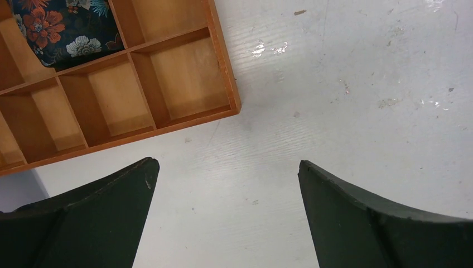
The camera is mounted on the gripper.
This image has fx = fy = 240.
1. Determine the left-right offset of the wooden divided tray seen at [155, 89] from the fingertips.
Left by 8.6 centimetres.
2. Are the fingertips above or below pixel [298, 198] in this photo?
Above.
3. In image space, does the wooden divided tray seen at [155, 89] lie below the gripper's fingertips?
No.
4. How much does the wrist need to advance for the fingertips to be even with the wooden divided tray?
Approximately 13.1 centimetres.
